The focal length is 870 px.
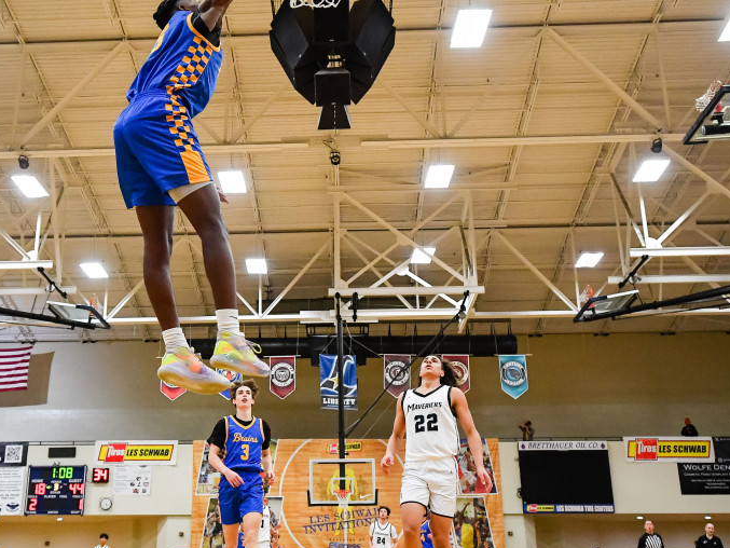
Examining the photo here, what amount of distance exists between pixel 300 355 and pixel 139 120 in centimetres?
2026

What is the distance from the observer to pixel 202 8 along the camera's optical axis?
13.6 ft

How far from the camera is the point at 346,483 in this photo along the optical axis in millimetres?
23071

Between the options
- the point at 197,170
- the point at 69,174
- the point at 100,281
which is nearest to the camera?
the point at 197,170

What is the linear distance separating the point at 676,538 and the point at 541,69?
1631cm

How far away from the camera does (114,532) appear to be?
988 inches

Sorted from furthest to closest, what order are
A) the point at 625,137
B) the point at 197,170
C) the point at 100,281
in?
the point at 100,281 → the point at 625,137 → the point at 197,170

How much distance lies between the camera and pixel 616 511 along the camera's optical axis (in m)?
24.1

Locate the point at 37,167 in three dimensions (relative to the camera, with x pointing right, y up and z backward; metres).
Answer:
(-7.12, 2.31, -18.17)

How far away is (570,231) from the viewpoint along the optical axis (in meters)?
22.4

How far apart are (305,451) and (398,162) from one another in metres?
9.08

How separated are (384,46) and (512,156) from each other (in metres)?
9.98

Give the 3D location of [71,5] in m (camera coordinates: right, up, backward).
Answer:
(-4.82, 4.41, -13.77)

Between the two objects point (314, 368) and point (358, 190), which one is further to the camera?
point (314, 368)

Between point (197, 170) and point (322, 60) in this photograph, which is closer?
point (197, 170)

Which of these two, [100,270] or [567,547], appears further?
[567,547]

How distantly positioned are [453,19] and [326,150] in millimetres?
4677

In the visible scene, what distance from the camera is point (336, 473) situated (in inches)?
928

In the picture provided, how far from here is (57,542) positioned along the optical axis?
2527cm

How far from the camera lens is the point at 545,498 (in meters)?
24.0

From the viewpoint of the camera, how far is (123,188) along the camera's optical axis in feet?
13.2

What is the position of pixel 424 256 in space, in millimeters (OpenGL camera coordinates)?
(1266, 394, -19124)

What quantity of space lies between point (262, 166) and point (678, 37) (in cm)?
853
